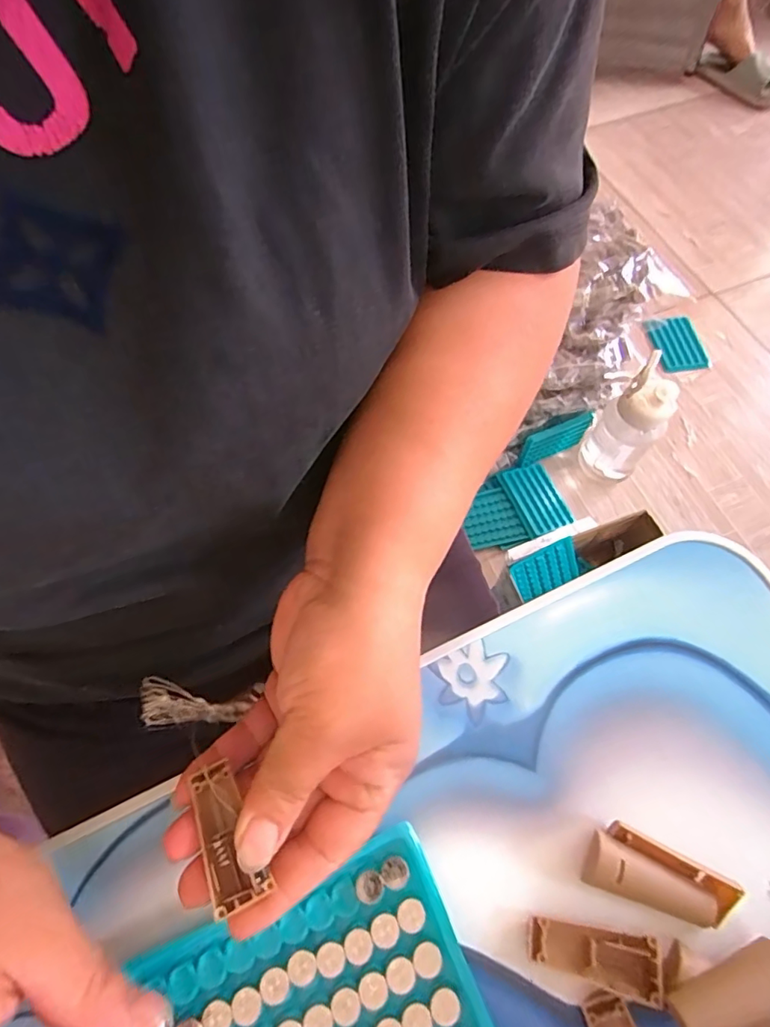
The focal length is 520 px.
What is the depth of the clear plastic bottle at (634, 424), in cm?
79.8
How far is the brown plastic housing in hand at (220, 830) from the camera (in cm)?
19.6
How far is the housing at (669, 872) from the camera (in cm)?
21.5
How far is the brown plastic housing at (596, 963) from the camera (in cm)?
20.7
